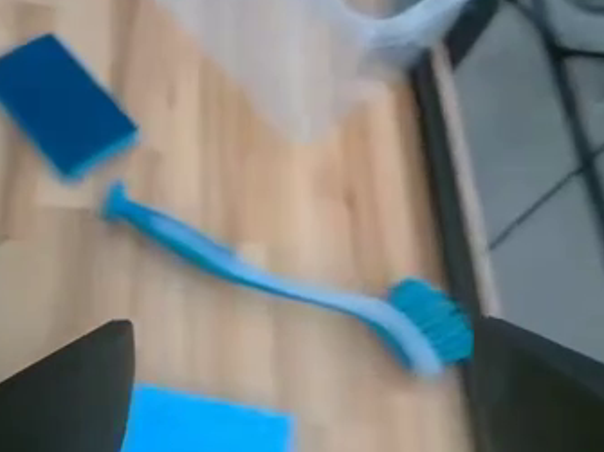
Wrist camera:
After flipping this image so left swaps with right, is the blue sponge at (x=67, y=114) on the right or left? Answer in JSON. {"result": "right"}
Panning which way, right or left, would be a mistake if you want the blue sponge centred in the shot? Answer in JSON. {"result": "right"}
